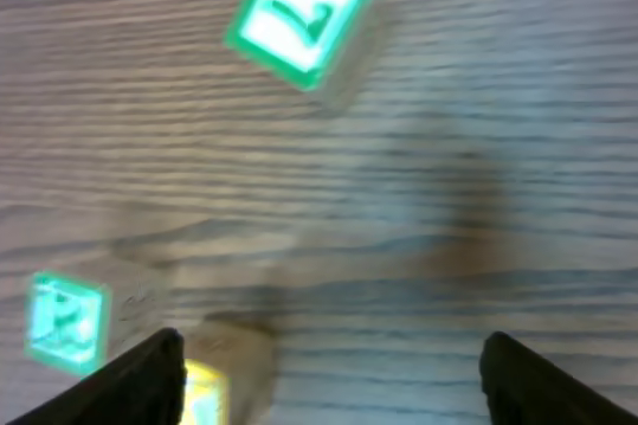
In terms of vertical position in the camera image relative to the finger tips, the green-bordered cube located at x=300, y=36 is further up.
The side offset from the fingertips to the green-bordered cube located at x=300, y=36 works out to 1 centimeter left.
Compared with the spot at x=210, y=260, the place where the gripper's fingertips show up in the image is lower.
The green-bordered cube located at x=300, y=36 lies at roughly 9 centimeters from the camera.
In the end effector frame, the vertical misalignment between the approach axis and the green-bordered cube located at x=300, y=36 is 7 centimeters up.
